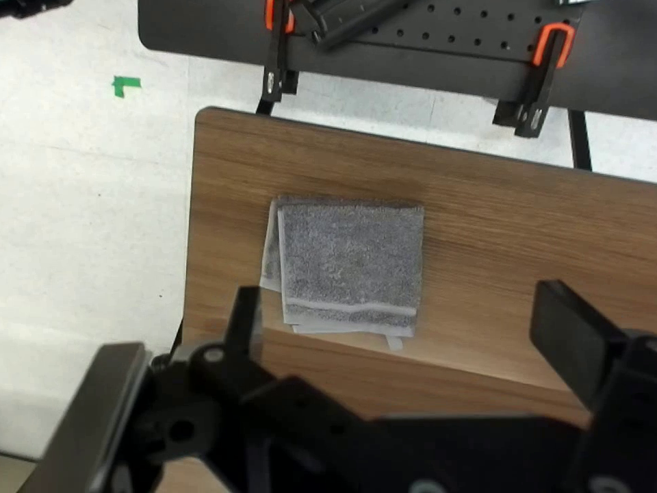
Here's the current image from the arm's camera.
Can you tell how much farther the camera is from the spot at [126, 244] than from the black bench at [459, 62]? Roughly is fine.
Approx. 1051 millimeters
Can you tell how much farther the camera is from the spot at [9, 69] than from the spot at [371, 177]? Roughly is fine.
Approx. 774 millimeters
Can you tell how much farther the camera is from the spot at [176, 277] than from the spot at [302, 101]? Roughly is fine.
Approx. 346 millimeters
